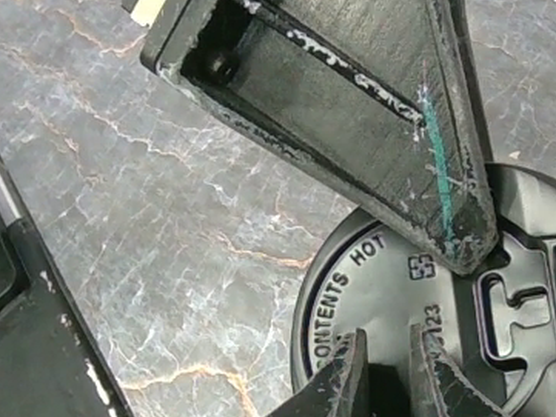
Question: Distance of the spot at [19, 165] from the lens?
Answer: about 45.4 cm

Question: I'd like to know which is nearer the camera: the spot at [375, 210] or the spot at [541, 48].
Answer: the spot at [375, 210]

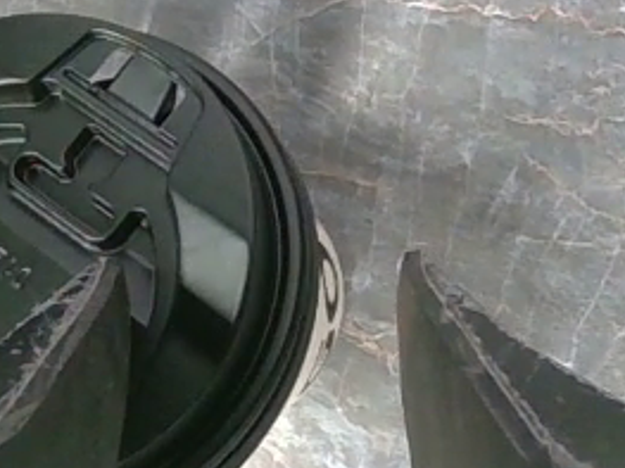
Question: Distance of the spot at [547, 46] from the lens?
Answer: about 25.4 cm

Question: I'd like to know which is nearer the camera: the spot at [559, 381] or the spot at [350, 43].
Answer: the spot at [559, 381]

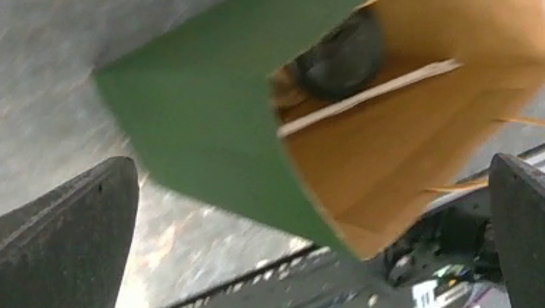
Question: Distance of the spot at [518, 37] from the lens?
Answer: about 40.4 cm

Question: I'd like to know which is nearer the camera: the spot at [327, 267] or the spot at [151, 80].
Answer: the spot at [151, 80]

